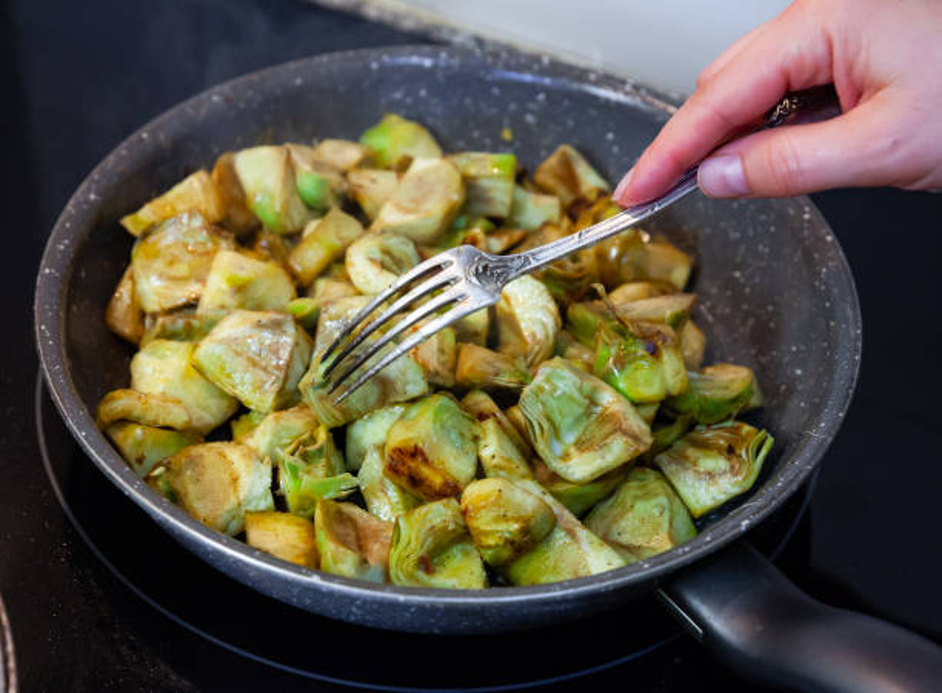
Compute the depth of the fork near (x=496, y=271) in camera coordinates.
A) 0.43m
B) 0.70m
A

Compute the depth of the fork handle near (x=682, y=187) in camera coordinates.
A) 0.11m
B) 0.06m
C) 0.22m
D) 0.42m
D

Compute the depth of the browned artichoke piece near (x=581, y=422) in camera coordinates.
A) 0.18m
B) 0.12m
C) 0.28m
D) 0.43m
D

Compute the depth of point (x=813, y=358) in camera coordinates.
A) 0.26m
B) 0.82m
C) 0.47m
C

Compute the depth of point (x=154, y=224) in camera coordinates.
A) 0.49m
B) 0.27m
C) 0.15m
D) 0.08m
A

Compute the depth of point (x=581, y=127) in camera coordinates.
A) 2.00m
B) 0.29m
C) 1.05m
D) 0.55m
D

